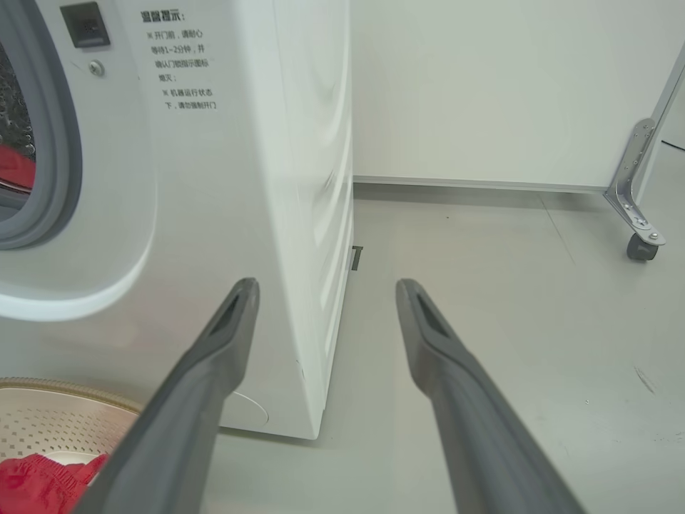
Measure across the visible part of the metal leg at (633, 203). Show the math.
True size: about 22.7 cm
Endpoints: (628, 143), (638, 259)
Size in the image = sqrt((638 - 628)^2 + (259 - 143)^2) = 116 px
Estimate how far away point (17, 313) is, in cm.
34.3
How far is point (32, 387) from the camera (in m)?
0.379
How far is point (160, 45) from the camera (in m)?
0.166
